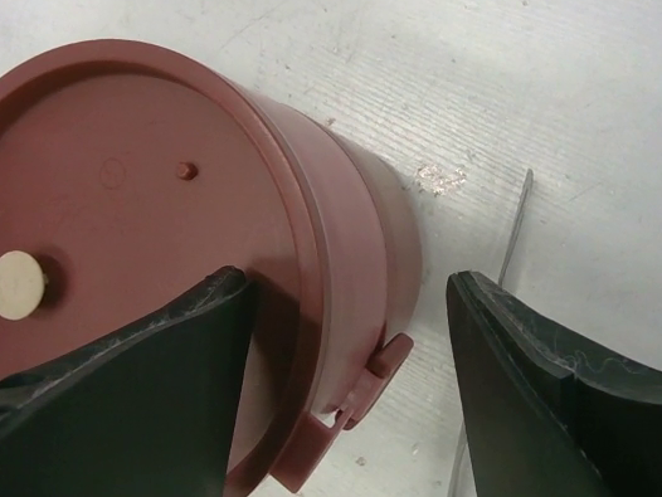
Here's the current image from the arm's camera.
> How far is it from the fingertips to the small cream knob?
102mm.
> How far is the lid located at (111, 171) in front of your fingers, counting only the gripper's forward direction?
31mm.
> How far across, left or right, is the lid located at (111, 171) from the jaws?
Left by 71mm.
